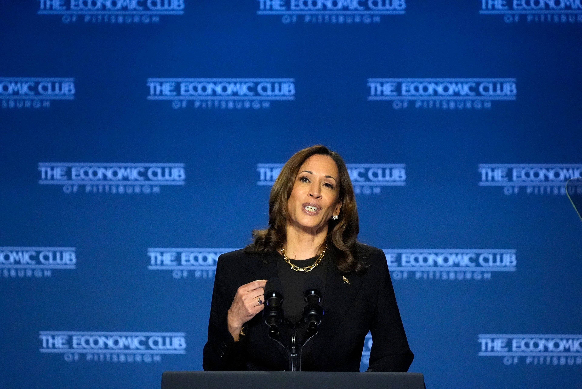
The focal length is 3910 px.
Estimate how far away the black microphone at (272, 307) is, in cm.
911.8
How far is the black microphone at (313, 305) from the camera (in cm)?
911.7
